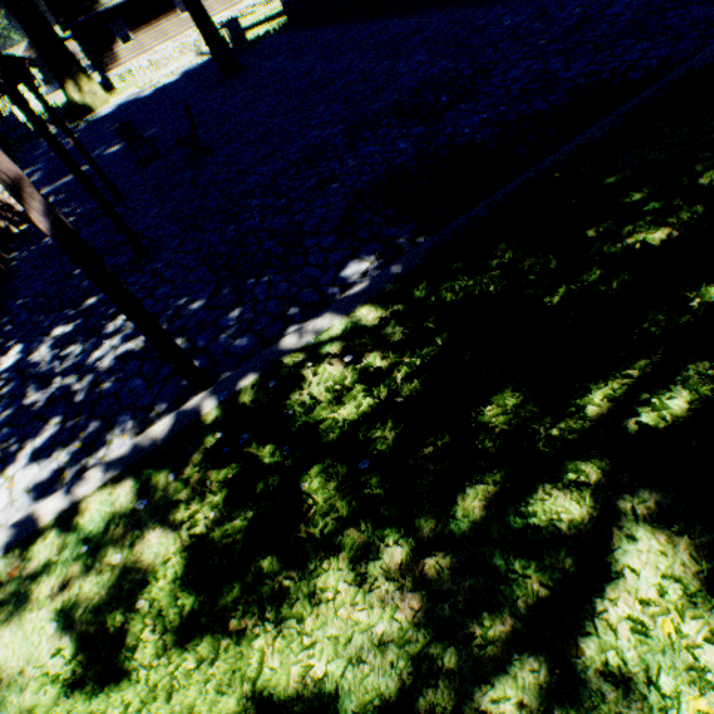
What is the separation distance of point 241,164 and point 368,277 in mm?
6788

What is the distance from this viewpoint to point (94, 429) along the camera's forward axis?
18.2ft

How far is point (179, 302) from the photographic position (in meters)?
7.03

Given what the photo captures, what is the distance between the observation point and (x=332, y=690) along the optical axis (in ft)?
8.84

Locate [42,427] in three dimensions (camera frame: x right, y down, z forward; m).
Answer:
(-3.82, 0.86, 6.03)

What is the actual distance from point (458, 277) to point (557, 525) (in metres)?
2.74

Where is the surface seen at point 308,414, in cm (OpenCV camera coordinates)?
(-42, 51, 428)

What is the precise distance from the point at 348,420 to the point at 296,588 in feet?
4.44

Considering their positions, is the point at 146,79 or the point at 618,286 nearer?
the point at 618,286

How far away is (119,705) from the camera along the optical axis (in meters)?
3.12

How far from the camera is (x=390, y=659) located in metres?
2.68

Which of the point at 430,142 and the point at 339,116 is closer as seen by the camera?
the point at 430,142

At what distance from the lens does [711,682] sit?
2024 millimetres

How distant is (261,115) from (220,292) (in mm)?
8964

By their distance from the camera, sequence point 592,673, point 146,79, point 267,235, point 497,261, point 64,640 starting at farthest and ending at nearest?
point 146,79 → point 267,235 → point 497,261 → point 64,640 → point 592,673

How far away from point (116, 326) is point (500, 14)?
11522mm

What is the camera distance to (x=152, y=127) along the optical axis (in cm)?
1897

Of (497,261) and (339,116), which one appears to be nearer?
(497,261)

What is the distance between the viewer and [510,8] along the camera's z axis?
458 inches

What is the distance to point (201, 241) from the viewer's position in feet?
27.6

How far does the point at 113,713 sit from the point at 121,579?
1010mm

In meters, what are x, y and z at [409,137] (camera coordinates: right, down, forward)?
(0.93, -3.76, 8.14)

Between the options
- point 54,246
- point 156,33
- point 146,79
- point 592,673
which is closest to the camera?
point 592,673
